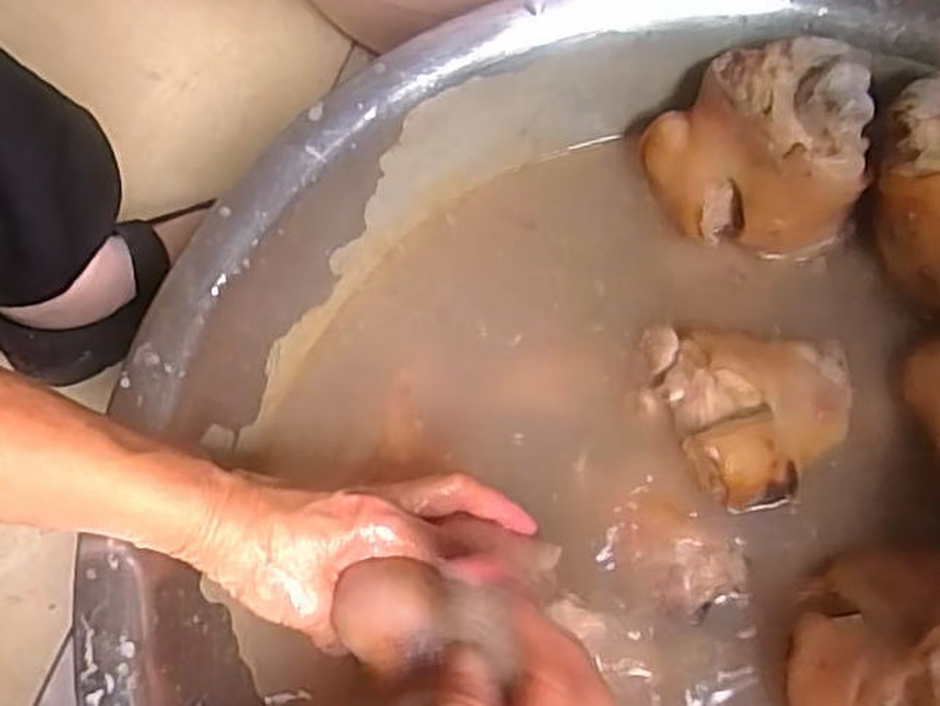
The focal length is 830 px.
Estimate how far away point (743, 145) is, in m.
0.38
